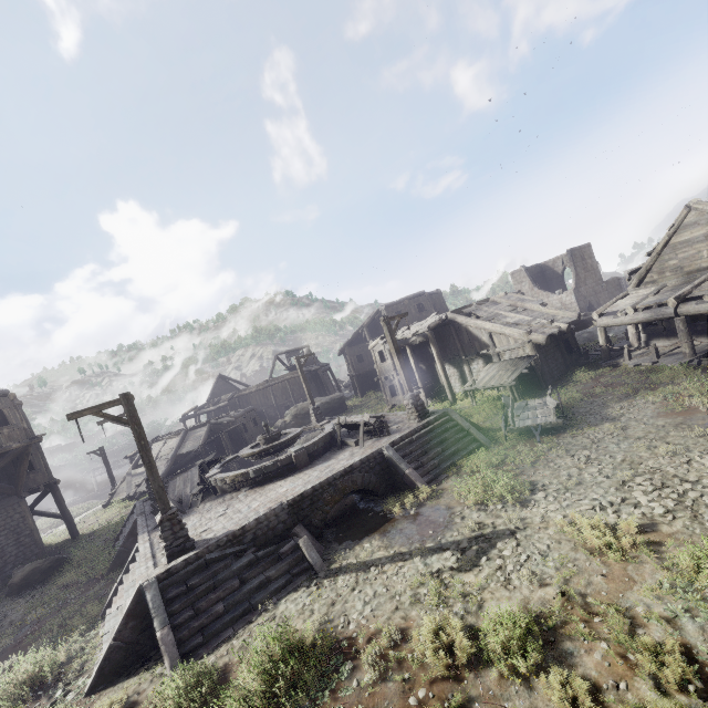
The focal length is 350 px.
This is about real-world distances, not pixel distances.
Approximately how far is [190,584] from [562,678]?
815 cm

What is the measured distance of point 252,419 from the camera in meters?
36.0

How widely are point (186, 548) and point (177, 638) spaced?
2.19 m

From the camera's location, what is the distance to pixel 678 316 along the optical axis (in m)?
15.1

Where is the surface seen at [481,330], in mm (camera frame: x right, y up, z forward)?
(7997, 1489, 22156)

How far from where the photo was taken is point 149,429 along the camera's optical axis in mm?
71812

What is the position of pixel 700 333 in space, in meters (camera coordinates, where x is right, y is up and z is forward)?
(16.07, 0.95, 16.41)

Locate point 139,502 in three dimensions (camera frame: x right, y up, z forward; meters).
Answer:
(-10.99, -7.64, 18.17)

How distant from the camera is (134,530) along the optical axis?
602 inches

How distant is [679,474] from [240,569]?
1118 centimetres

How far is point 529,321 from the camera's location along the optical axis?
850 inches

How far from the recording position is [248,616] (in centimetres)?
865

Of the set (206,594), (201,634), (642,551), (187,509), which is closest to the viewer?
(642,551)

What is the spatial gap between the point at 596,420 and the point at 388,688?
11.4 meters

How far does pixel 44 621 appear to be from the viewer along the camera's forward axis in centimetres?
1234

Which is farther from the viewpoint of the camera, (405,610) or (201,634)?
(201,634)

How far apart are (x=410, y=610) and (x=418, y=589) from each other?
569 millimetres

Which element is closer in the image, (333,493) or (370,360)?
(333,493)

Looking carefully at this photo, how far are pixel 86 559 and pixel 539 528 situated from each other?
19839 mm

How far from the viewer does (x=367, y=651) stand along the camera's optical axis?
21.0ft

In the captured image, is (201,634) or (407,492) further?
(407,492)

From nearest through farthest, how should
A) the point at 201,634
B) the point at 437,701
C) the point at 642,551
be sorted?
the point at 437,701
the point at 642,551
the point at 201,634

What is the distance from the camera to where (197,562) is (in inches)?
369
